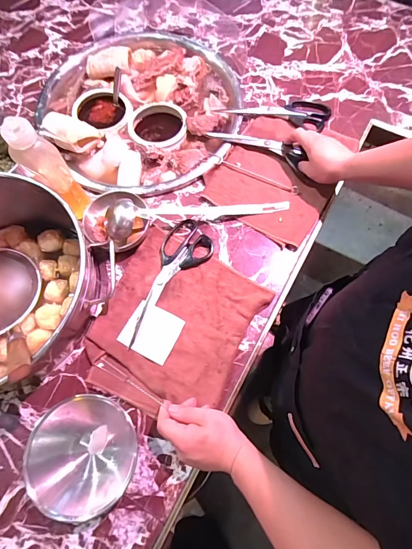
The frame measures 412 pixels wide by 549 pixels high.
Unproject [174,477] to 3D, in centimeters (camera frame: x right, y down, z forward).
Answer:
(-4.7, 29.9, 51.1)

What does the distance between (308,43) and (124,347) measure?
0.818m

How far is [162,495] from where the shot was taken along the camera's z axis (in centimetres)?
50.2

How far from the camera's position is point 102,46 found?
2.633 ft

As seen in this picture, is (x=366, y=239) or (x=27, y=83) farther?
(x=366, y=239)

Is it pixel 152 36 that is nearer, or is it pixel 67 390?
pixel 67 390

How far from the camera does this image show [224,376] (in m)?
0.551

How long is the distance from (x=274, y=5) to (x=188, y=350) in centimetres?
89.8

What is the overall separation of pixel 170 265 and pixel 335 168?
0.332 m

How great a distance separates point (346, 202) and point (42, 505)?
1.524 m

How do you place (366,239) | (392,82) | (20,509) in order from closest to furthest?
(20,509), (392,82), (366,239)

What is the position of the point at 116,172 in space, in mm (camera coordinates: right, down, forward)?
(-187, -213, 715)

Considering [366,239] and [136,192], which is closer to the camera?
[136,192]

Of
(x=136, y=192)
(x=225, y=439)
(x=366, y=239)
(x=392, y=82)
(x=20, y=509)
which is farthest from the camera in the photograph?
(x=366, y=239)

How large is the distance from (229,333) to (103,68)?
25.68 inches

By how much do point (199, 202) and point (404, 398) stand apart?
49.5 cm

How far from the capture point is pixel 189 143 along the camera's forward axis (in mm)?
708

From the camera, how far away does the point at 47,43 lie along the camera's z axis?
837 millimetres

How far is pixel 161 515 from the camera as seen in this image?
496 mm

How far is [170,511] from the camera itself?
49.8cm

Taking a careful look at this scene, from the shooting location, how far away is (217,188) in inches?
25.99

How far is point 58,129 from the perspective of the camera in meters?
0.689

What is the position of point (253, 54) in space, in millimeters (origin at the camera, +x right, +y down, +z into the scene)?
(112, -517, 788)
